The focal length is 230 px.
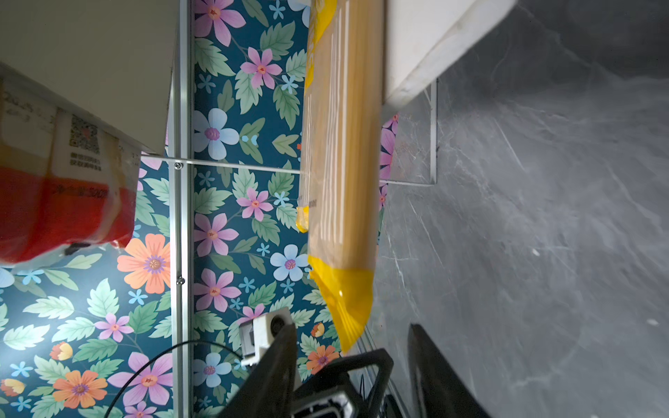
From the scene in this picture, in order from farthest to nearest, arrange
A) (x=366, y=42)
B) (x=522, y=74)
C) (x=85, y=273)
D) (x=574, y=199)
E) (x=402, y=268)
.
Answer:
1. (x=85, y=273)
2. (x=402, y=268)
3. (x=522, y=74)
4. (x=574, y=199)
5. (x=366, y=42)

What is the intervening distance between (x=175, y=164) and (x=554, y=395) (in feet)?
1.803

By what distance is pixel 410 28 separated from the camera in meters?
0.095

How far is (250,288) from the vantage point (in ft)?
1.754

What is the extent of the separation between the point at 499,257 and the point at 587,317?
0.245ft

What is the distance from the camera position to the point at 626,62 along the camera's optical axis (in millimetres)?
152

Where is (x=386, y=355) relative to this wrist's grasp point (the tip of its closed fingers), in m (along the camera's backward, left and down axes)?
(-0.114, -0.034, 0.078)

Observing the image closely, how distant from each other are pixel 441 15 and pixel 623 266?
7.32 inches

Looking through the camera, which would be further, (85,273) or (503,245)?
(85,273)

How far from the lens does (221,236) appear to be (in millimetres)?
492

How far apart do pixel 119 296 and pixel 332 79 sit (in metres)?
0.611

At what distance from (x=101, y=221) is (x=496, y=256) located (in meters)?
0.333

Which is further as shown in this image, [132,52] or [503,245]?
[503,245]

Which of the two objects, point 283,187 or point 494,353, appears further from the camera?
point 283,187

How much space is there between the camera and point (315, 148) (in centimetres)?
14.9

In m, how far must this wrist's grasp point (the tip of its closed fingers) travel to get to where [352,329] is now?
0.004

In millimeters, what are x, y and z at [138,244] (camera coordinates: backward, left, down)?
(-451, 410, 76)

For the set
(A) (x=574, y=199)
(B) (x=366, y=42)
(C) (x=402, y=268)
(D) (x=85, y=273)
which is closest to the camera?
(B) (x=366, y=42)

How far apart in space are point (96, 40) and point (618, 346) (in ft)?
1.232

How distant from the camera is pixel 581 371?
16.3 centimetres

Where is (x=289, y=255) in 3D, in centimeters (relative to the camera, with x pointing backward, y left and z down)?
(-54.4, 14.1, 11.7)

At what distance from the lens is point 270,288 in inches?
21.58

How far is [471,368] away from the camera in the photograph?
25.3cm

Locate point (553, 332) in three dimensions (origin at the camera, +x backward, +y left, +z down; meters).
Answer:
(-0.182, -0.158, 0.095)

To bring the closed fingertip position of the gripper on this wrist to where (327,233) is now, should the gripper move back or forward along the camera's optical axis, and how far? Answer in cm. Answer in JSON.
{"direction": "forward", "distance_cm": 1.9}

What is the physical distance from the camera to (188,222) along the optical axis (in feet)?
1.415

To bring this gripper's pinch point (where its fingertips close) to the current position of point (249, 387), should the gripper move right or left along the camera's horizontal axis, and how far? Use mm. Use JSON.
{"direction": "left", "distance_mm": 26}
